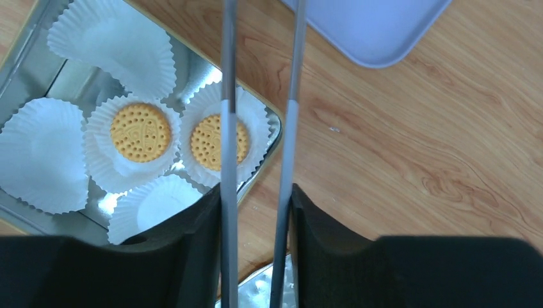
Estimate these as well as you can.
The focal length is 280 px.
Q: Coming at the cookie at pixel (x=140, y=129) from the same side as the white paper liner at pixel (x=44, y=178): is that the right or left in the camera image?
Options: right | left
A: left
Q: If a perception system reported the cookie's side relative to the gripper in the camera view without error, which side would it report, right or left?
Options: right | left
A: left
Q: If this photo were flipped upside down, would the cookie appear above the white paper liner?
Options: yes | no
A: no
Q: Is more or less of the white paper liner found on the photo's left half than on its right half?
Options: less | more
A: more
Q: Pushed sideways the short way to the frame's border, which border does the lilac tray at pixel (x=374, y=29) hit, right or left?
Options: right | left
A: right
